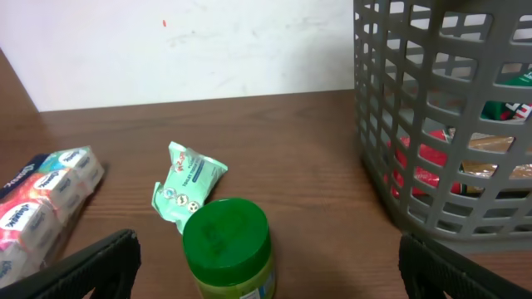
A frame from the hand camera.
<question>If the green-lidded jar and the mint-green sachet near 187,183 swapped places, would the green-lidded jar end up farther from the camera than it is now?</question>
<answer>yes</answer>
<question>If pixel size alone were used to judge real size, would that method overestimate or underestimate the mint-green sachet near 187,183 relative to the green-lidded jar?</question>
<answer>underestimate</answer>
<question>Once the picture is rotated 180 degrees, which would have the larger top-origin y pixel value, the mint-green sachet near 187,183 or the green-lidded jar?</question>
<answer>the mint-green sachet</answer>
